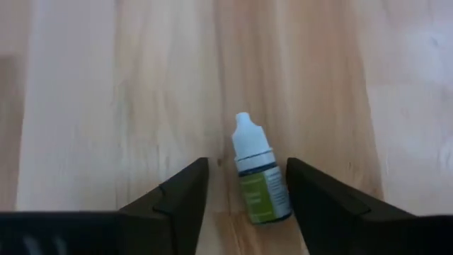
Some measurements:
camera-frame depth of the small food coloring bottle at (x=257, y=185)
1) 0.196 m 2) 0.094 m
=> 2
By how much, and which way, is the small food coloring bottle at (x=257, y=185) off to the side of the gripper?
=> 0.002 m right
